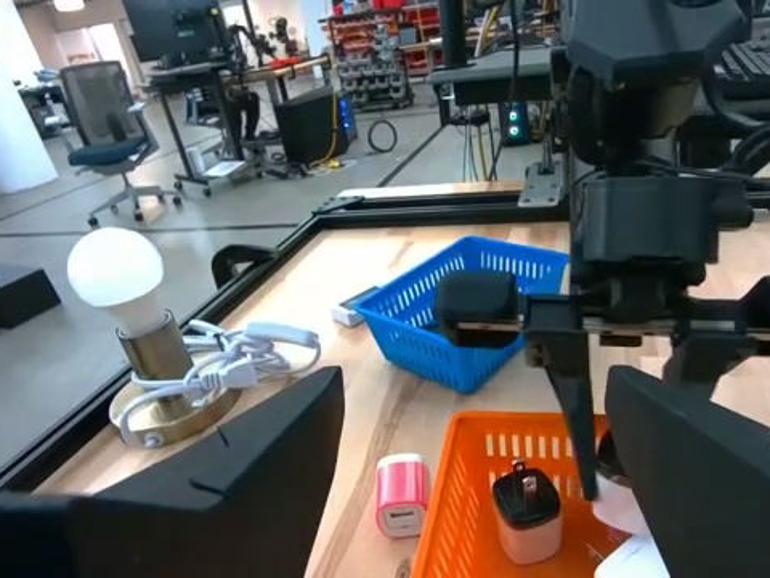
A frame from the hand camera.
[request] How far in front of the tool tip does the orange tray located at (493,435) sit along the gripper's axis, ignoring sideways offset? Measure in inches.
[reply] About 5.3 in.
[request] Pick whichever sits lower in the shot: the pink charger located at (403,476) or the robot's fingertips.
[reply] The pink charger located at (403,476).
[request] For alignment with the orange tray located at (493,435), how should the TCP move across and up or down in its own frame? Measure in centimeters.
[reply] Right 2.2 cm, down 10.8 cm.
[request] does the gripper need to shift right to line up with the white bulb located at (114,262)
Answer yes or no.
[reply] No.
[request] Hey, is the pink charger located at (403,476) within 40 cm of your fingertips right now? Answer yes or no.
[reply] Yes.
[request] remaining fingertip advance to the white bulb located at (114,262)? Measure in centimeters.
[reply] About 23.5 cm.
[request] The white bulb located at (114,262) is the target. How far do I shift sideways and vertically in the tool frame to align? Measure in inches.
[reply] Left 8.8 in, down 1.7 in.
